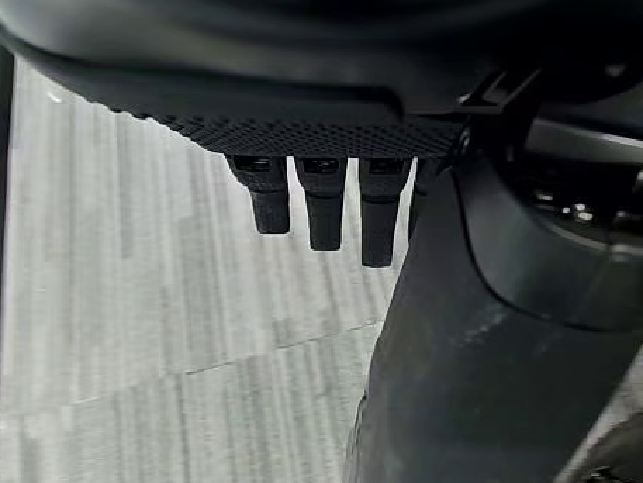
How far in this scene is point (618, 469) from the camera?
0.42 metres

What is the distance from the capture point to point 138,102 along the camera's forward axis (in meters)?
0.06

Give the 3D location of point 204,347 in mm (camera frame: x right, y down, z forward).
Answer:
(-172, 156, 655)

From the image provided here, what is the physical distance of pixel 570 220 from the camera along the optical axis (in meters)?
0.05

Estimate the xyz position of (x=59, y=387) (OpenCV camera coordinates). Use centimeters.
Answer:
(-40.3, 22.7, 70.7)

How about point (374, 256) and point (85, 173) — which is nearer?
point (374, 256)

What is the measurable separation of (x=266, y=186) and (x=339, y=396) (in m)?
0.49

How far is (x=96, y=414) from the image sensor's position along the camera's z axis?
67.3 centimetres

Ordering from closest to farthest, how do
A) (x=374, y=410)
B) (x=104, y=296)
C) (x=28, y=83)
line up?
(x=374, y=410)
(x=104, y=296)
(x=28, y=83)

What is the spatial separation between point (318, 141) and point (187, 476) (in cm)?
64.8

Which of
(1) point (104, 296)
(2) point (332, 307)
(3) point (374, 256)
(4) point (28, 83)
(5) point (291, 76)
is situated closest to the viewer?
(5) point (291, 76)

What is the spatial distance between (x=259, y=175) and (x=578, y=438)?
0.10m

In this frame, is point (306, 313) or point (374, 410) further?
point (306, 313)

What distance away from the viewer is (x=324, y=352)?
59.5cm

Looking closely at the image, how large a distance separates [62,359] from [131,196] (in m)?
0.29

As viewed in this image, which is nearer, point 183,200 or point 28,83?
point 183,200

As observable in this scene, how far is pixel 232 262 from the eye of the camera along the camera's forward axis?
2.243 feet

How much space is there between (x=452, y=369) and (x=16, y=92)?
1199 mm

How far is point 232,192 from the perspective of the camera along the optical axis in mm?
726

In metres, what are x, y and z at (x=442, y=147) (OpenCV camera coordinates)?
(0.020, -0.016, 0.070)

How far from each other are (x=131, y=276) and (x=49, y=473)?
0.30m

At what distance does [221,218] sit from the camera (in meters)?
0.72

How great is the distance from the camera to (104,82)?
0.06 m
